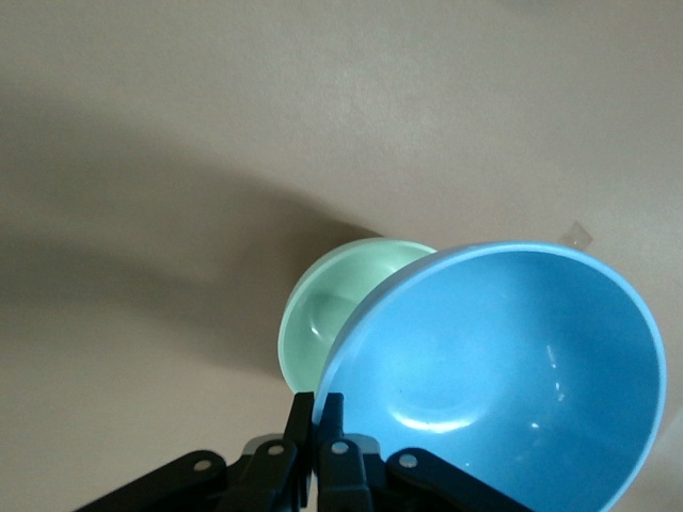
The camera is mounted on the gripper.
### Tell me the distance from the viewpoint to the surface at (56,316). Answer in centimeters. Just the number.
26.6

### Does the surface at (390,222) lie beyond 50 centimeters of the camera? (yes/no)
No.

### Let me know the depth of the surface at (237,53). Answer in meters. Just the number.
0.241

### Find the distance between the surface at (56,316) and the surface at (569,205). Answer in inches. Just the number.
15.2

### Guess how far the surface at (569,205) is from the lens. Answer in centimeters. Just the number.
33.5

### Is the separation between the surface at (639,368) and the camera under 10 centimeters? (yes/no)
No.

